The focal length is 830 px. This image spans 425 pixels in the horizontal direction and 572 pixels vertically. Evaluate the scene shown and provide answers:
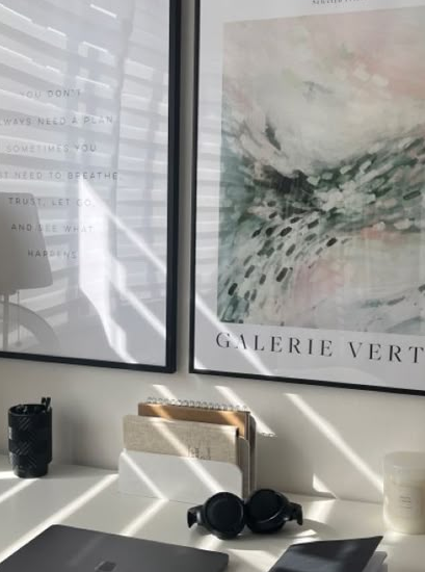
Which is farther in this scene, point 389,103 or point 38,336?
point 38,336

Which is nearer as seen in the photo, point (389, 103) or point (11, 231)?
point (389, 103)

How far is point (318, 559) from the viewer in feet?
4.31

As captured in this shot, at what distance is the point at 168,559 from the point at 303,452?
0.45 meters

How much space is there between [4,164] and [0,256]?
0.20 m

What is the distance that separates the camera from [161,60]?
5.59 feet

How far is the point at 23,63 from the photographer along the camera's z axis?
1.81 meters

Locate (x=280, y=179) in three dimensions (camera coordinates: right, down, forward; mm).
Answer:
(132, -208, 1646)

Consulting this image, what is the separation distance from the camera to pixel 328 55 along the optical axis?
1.60 metres

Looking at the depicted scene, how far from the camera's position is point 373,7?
1563mm

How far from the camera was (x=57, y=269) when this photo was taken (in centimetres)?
183

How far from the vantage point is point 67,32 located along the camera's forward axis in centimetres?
177

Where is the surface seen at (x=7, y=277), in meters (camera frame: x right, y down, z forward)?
(-0.47, -0.02, 1.88)

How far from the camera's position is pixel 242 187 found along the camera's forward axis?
1.68 metres

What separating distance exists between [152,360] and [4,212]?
0.48 m

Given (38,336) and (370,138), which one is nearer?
(370,138)

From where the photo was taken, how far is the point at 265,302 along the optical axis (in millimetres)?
1681

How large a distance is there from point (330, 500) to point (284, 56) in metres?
0.88

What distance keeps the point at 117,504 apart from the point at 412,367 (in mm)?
633

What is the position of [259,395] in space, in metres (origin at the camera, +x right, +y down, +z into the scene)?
(0.10, 0.23, 1.72)

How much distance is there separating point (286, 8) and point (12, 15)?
607 mm
